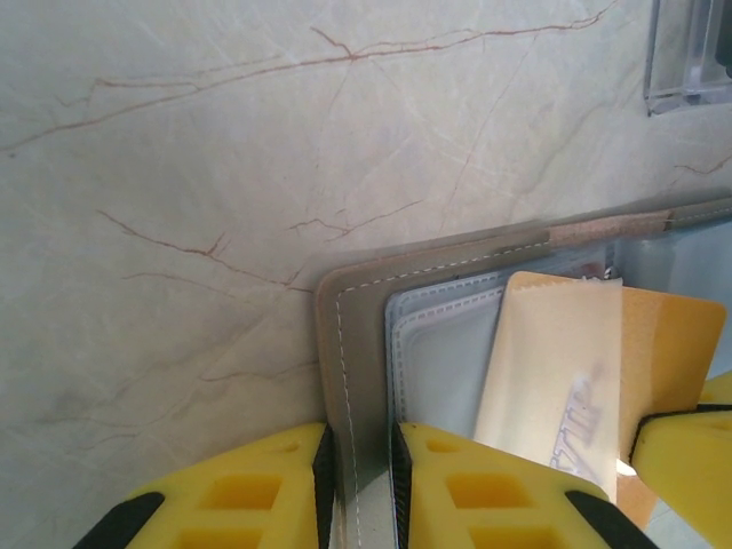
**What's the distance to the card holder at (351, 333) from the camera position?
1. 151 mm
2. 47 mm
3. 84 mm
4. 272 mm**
3

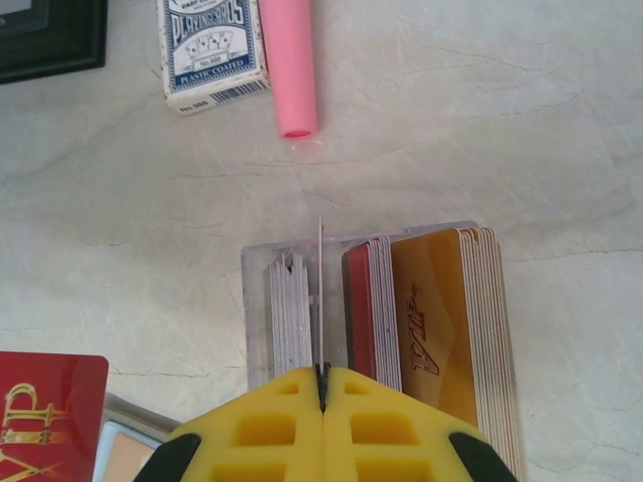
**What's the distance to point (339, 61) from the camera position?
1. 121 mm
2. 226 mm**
2

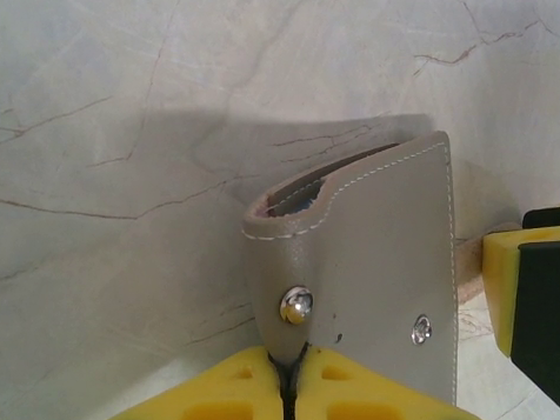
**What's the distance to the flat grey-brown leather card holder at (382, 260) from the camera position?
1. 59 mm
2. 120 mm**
2

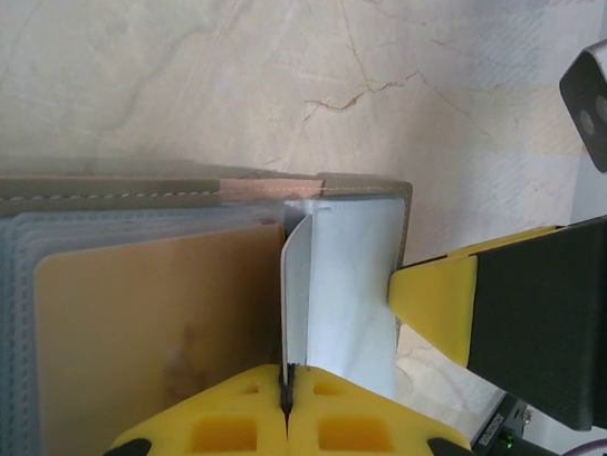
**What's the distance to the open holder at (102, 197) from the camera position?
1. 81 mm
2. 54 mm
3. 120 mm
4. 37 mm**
1

